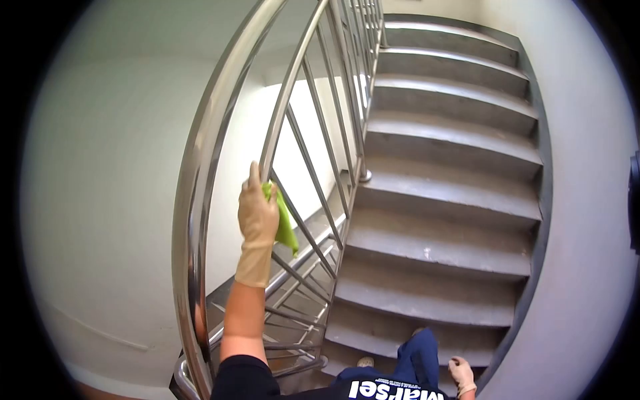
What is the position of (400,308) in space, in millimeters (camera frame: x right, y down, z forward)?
(366, 563, 949)

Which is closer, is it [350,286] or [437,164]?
[437,164]

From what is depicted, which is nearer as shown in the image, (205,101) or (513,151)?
(205,101)

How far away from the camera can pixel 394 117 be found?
1.14m

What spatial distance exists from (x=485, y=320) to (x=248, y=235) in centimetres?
117.7

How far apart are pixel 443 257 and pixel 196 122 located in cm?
108.4

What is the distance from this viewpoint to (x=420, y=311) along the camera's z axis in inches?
35.89

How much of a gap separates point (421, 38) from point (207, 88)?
5.259 ft

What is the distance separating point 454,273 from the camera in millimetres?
876

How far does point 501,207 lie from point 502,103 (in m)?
0.71

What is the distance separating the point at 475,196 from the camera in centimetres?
87.2

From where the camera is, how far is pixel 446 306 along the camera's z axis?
854 mm

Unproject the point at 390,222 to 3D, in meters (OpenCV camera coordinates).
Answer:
(0.304, 0.101, 1.034)

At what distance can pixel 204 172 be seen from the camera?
0.24 m

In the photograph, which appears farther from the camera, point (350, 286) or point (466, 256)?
point (350, 286)

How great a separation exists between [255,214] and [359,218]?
0.83 meters

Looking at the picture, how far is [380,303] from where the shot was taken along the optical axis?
100.6 centimetres

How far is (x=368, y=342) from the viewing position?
0.99 metres

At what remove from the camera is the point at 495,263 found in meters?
0.78

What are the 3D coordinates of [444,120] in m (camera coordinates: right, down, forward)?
(0.686, -0.510, 1.047)

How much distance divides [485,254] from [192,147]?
1.21 meters
